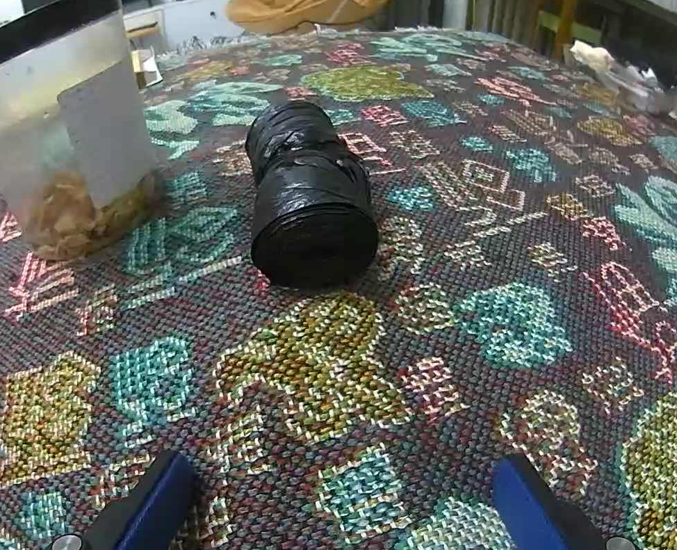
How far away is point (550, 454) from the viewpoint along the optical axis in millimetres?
111

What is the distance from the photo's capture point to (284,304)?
0.495 feet

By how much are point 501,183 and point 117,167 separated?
19.3cm

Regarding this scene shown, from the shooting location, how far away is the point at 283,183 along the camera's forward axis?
15.3 cm

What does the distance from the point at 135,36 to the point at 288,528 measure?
102.72 inches

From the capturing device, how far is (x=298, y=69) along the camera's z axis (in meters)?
0.37

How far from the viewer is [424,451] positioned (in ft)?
0.37

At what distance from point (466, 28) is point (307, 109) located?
2330 millimetres

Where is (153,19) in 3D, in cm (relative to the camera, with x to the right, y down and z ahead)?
(-107.3, -157.1, 207.3)

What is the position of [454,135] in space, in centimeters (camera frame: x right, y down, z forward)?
(7.3, -9.1, 26.1)

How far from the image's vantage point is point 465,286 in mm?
163

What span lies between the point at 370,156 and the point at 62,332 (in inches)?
7.05

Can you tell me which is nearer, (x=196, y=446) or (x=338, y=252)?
(x=196, y=446)

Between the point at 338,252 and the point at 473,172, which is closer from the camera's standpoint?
the point at 338,252

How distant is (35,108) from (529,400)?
21.2cm

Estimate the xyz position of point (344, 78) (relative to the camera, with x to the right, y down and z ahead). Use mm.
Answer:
(5, -172, 346)

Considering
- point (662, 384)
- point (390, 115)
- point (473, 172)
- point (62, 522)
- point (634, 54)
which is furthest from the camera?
point (634, 54)

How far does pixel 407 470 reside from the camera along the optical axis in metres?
0.11

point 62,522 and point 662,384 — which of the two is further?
point 662,384

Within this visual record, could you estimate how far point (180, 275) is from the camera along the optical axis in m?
0.17

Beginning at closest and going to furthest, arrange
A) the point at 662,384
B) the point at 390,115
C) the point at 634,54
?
1. the point at 662,384
2. the point at 390,115
3. the point at 634,54

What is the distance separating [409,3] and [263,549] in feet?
8.26

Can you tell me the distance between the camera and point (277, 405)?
0.399 ft
